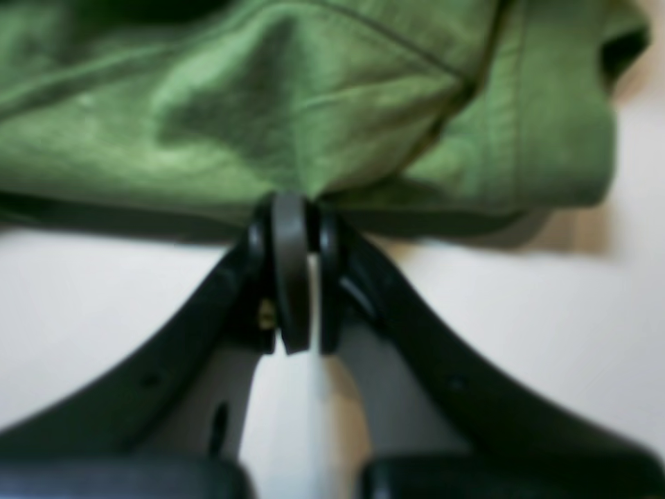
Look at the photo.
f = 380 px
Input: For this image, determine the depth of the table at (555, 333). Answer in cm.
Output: 12.7
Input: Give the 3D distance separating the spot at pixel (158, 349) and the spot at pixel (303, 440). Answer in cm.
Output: 8.6
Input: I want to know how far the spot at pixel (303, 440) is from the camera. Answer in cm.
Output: 13.0
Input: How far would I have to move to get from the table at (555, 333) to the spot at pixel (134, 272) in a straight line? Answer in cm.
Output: 14.5
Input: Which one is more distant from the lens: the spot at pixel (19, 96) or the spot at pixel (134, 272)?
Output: spot at pixel (134, 272)
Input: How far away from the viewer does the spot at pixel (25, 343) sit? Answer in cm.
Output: 13.4
